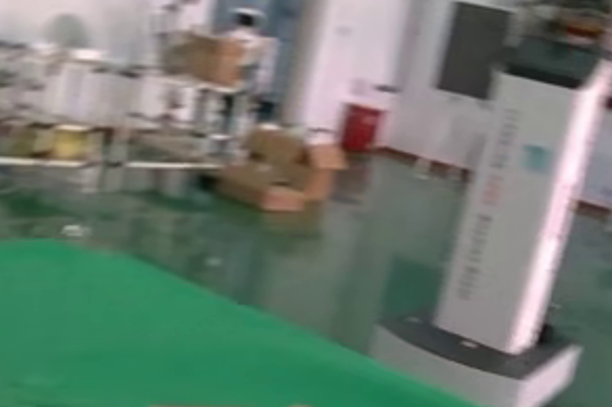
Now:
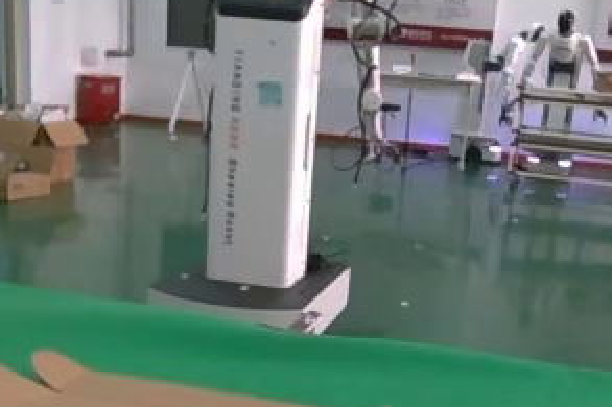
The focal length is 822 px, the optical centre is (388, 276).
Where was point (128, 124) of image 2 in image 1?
[382, 156]
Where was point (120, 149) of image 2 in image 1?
[369, 178]
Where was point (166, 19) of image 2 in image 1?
[439, 64]
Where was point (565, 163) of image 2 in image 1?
out of view
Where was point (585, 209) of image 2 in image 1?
out of view
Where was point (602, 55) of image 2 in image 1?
out of view
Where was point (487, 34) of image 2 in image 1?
out of view
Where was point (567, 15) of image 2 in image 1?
out of view
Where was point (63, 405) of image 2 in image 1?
out of view
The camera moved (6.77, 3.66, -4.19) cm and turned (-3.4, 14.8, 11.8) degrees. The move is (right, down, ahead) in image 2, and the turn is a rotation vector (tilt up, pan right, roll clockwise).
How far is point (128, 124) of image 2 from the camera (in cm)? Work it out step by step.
In image 1: (382, 156)
Lens distortion: small
Without the rotation = (382, 156) rotated by (3.4, -14.8, -11.8) degrees = (133, 126)
Parallax in x = 133 - 128 = 5 px, too small to triangulate
Depth by eye ≈ 710.5 cm
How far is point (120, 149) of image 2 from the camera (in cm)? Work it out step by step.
In image 1: (369, 178)
Lens distortion: small
Without the rotation = (369, 178) rotated by (3.4, -14.8, -11.8) degrees = (124, 152)
Parallax in x = 124 - 120 = 4 px, too small to triangulate
Depth by eye ≈ 623.6 cm
